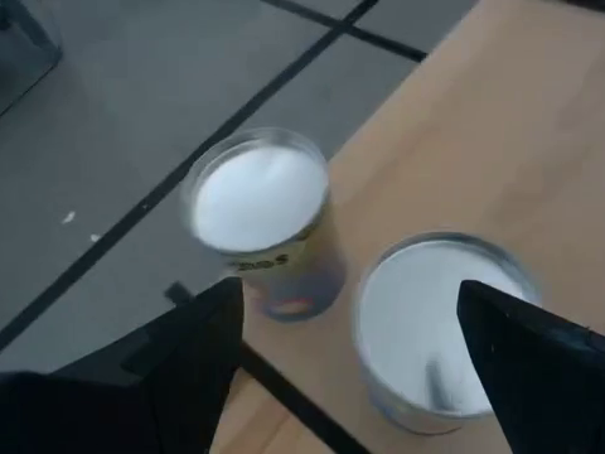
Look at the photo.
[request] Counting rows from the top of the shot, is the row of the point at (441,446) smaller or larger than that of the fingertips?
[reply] Larger.
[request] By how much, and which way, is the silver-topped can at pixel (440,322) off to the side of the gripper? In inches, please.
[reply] Right: 1.2in.
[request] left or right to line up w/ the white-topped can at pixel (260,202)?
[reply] Left.
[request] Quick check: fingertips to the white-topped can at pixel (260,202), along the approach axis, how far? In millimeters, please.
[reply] Around 77mm.
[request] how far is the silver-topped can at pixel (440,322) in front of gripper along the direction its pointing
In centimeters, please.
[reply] Around 2.7cm.
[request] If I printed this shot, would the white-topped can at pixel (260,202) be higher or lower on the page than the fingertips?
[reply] Higher.
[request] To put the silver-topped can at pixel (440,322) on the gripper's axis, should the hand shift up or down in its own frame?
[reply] Down.
